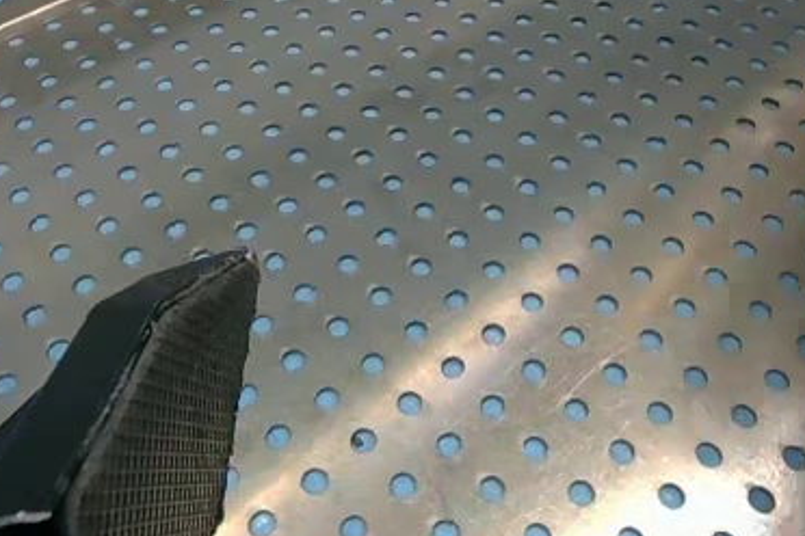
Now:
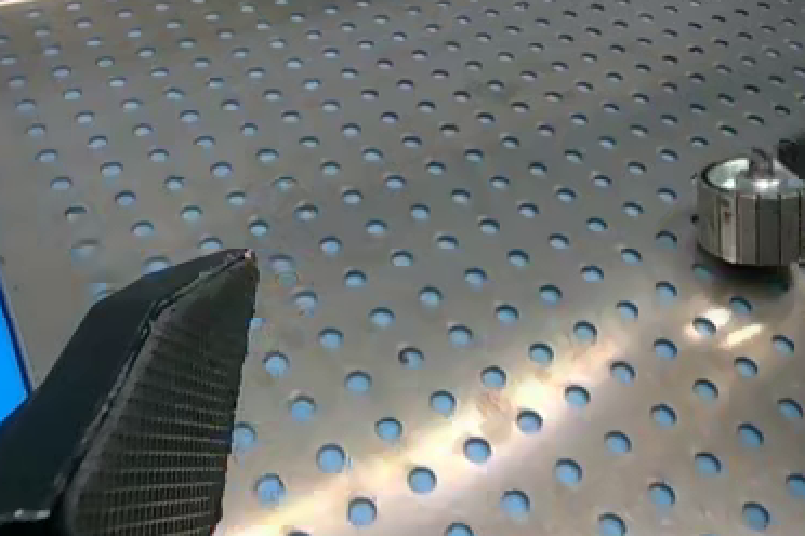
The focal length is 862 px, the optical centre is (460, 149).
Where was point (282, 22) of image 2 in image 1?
[165, 55]
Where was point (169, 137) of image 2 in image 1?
[67, 225]
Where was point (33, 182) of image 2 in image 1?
out of view
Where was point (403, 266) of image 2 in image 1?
[338, 329]
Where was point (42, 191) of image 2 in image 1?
out of view
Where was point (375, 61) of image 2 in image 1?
[272, 84]
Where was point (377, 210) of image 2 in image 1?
[301, 268]
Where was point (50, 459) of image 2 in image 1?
on the gripper
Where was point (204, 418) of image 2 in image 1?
on the gripper
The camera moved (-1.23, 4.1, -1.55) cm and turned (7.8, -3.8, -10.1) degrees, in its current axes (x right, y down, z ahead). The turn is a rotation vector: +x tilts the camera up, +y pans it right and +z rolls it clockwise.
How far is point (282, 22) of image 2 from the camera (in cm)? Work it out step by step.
Match in image 1: (165, 55)
Lens distortion: small
With the camera's turn undone = (165, 55) rotated by (-7.8, 3.8, 10.1) degrees = (240, 129)
Disparity in y = 129 - 22 = 107 px
Pixels from centre = 129 - 149 = -20 px
Depth = (focal length * move down - pixels from centre * move ahead) / disparity = (862 * 4.1 - (-20) * (-1.55)) / 107 = (3534.2 - 31) / 107 = 3503.2 / 107 = 32.7 cm
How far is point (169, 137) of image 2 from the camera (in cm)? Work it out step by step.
Match in image 1: (67, 225)
Lens distortion: small
With the camera's turn undone = (67, 225) rotated by (-7.8, 3.8, 10.1) degrees = (111, 276)
Disparity in y = 276 - 137 = 139 px
Pixels from centre = 276 - 149 = 127 px
Depth = (focal length * move down - pixels from centre * move ahead) / disparity = (862 * 4.1 - 127 * (-1.55)) / 139 = (3534.2 - (-196.85)) / 139 = 3731.05 / 139 = 26.8 cm
